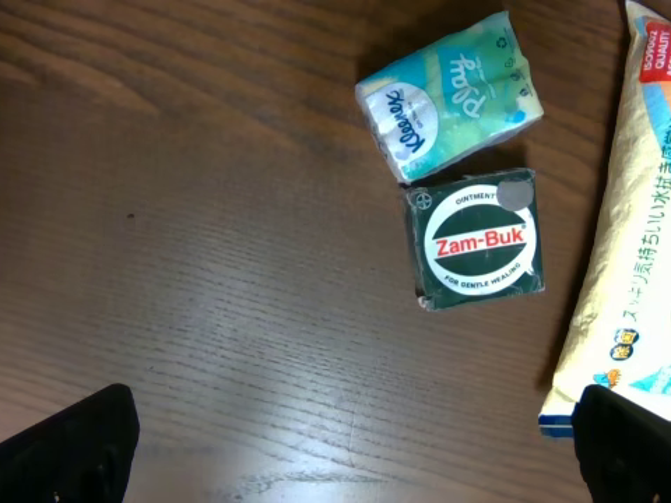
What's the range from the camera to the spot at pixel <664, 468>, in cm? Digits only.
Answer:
6.5
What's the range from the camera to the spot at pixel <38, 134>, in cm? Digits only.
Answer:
23.7
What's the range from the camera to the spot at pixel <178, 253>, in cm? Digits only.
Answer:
24.9
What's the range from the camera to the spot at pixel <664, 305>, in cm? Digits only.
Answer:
20.9
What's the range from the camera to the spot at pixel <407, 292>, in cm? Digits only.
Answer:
25.3
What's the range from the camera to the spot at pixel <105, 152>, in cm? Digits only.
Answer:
23.8
